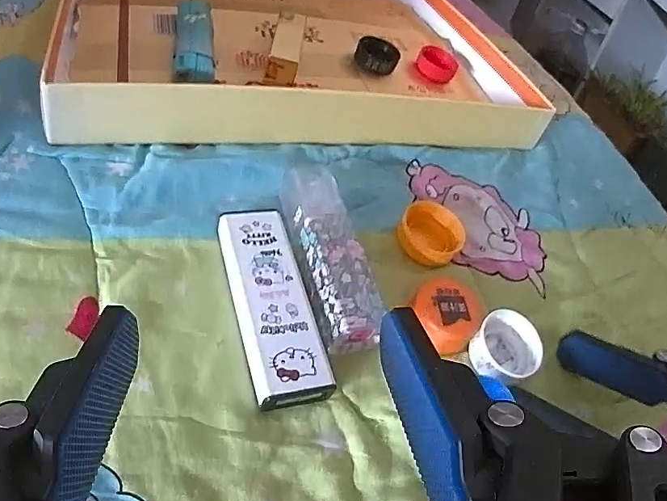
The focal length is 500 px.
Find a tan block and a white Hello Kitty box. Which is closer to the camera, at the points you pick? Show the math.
Tan block: at (284, 52), depth ≈ 28.3 cm
White Hello Kitty box: at (276, 320), depth ≈ 16.8 cm
Depths: 16.8 < 28.3
Answer: white Hello Kitty box
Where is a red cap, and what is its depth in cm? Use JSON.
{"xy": [437, 63], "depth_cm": 34.6}
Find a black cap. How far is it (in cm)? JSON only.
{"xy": [376, 54], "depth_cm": 31.8}
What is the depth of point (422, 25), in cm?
40.6
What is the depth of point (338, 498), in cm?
13.3
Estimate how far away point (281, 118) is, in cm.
23.8
